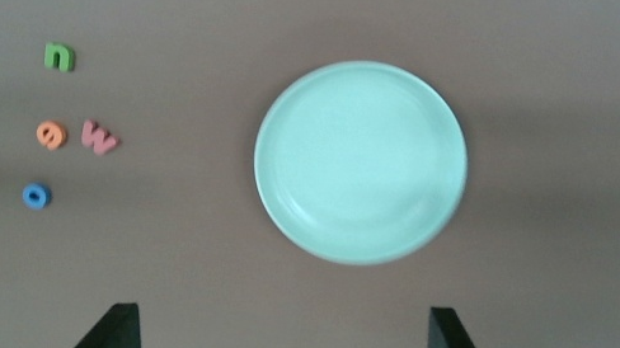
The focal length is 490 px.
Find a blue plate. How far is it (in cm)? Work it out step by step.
Position in the image: (361, 153)
Endpoints: (254, 162), (465, 162)
Size in pixels = 465 − 254 = 211 px
Real size ≈ 19.8 cm
Distance = focal length × real size / size in pixels = 490 × 19.8 / 211 = 46.0 cm
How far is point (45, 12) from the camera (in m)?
0.462
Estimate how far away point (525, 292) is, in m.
0.518
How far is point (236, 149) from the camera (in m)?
0.490
